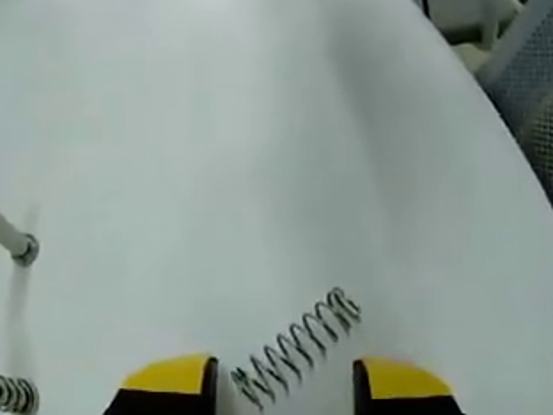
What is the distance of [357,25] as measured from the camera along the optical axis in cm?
23.3

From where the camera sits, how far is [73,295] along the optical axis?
148 millimetres

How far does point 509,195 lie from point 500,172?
1.4 cm

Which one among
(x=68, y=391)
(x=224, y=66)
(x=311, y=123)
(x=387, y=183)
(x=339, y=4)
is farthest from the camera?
(x=339, y=4)

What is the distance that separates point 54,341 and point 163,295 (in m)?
0.058

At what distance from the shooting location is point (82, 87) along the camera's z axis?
220 millimetres

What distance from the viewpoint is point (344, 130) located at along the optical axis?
0.606 ft

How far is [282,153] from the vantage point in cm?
17.9

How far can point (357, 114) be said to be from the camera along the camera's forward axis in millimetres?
190

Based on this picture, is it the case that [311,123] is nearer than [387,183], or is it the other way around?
[387,183]

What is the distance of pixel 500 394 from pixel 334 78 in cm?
18.2

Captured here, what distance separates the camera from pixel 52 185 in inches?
7.07

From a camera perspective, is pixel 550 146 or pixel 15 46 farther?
pixel 15 46

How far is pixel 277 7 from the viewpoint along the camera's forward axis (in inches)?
9.85

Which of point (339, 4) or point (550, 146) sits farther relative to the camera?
point (339, 4)

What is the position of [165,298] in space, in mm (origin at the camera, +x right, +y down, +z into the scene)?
(-45, 38, 146)

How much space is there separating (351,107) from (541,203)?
0.374 ft

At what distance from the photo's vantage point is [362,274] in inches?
5.77

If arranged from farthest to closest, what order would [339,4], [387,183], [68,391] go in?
[339,4] > [387,183] > [68,391]

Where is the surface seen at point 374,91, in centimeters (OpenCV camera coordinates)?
(5.5, -6.5, 19.8)

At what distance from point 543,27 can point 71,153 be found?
282 mm

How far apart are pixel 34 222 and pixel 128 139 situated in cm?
6.9

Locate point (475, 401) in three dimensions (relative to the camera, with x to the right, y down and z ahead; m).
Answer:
(0.075, 0.076, 0.115)
